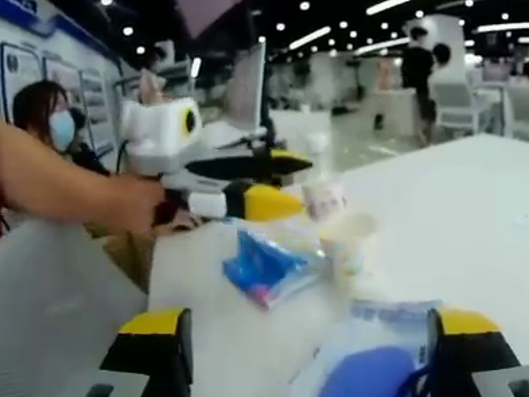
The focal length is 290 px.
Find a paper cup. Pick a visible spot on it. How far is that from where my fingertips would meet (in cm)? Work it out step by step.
Where the fingertips would meet: pixel (330, 303), depth ≈ 12.8 cm
Paper cup: pixel (347, 232), depth ≈ 32.2 cm
Ahead = object depth − fingertip depth = 32.2 − 12.8 = 19.4 cm
Right of the fingertips ≈ 3.6 cm
Down from the fingertips ≈ -0.4 cm
Distance = √(ahead² + right² + down²) = √(19.4² + 3.6² + (-0.4)²) = 19.7 cm
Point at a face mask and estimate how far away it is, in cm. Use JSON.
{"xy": [63, 139], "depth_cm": 58.7}
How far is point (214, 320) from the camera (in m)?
0.31
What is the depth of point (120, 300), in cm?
29.8
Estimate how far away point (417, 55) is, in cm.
309.5
